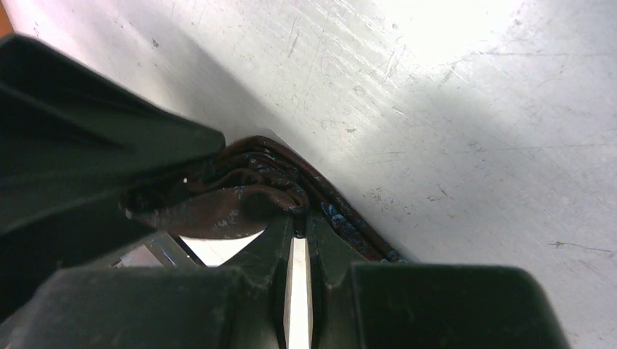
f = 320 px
point (580, 198) to point (128, 126) dist (millimeters) = 146
point (324, 121) to point (98, 27) dist (millimeters) = 174
point (198, 210) to point (316, 161) dist (millimeters) = 56
point (98, 27) observed depth (millimeters) = 197
farther from lens, point (580, 106) or point (128, 126) = point (128, 126)
point (580, 198) depth from viewpoint (millimeters) = 80
range to point (198, 210) (millimeters) = 137
viewer distance to point (324, 121) (millimeters) = 120
